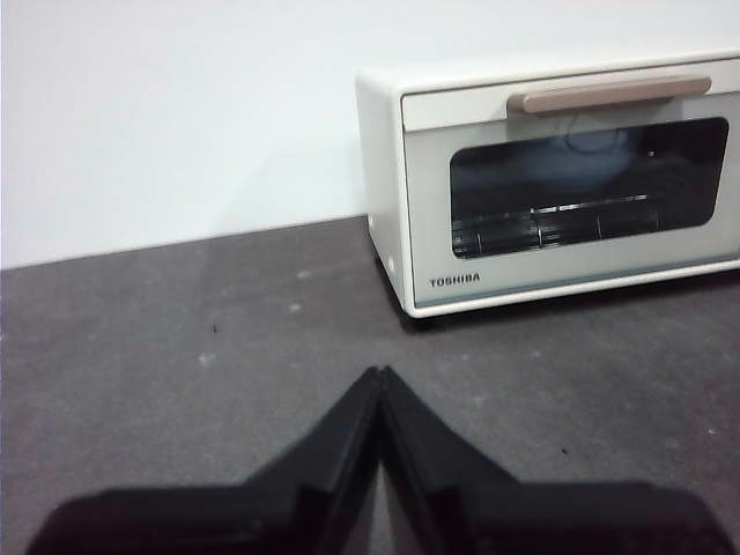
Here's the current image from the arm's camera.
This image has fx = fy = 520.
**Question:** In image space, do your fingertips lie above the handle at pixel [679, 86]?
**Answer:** no

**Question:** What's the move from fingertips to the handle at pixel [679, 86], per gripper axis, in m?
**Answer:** right by 0.199, up by 0.068, forward by 0.268

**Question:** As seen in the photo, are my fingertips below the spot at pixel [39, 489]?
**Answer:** no

